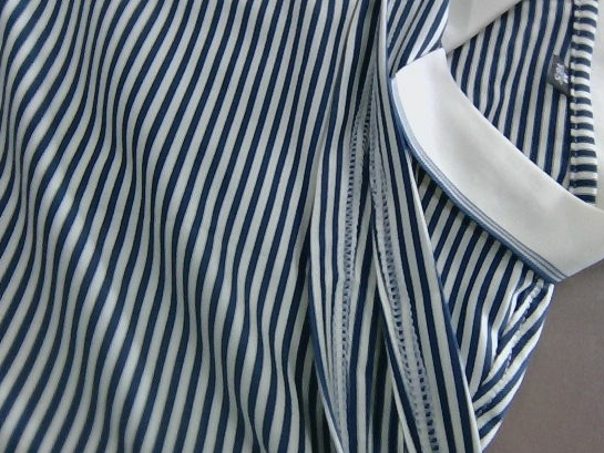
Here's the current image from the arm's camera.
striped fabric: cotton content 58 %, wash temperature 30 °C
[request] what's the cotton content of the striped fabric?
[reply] 58 %
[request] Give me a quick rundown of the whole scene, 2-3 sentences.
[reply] A close-up of a navy and white striped garment laid out with soft folds, filling most of the frame. A plain white band with blue edging curves across the upper right, near a small dark tag. A bit of plain greyish-brown surface shows at the lower right.
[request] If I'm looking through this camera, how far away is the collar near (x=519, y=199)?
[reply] Roughly 20.5 cm from the viewpoint.
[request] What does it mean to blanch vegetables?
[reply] Boil them briefly, then chill in ice water.
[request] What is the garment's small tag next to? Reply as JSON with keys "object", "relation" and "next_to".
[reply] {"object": "small tag", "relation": "next to", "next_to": "striped band at the inside edge of the garment"}
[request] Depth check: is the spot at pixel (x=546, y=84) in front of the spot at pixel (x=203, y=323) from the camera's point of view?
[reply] No
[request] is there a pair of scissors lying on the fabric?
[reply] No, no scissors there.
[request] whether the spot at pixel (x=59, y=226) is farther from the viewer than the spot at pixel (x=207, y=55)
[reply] No
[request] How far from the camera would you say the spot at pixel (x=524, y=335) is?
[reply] The depth is 19.7 cm.
